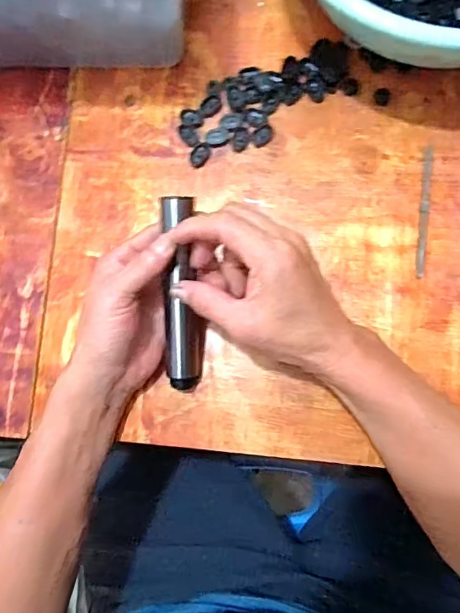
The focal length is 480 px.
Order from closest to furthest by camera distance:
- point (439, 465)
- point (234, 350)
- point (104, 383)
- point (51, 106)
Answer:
point (439, 465) < point (104, 383) < point (234, 350) < point (51, 106)

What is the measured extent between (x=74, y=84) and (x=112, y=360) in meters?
0.274

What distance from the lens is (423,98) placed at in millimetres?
413

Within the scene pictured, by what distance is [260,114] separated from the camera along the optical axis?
427 millimetres

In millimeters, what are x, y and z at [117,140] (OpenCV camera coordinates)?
(-103, -153, 444)

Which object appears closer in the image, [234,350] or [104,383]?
[104,383]

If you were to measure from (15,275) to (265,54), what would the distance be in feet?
0.988

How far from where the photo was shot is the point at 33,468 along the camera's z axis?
1.176 ft

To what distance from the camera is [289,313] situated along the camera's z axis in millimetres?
314

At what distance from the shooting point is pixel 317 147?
420 mm

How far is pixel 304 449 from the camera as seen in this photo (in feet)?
1.275

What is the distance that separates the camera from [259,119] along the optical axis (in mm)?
427

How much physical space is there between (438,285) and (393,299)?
3.8 centimetres

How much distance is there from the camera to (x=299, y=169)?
41.9 centimetres

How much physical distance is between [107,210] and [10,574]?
0.296 metres

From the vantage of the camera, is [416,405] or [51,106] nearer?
[416,405]

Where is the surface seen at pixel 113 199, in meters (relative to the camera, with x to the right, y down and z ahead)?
(-0.105, -0.096, 0.435)

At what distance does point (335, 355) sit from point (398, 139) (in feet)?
0.681

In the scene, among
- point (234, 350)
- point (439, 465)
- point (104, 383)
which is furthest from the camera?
point (234, 350)

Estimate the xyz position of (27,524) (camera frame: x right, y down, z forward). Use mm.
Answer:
(-148, 160, 355)

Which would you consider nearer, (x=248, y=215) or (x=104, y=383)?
(x=248, y=215)

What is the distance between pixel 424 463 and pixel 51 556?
0.917 feet

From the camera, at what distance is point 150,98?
0.445 metres
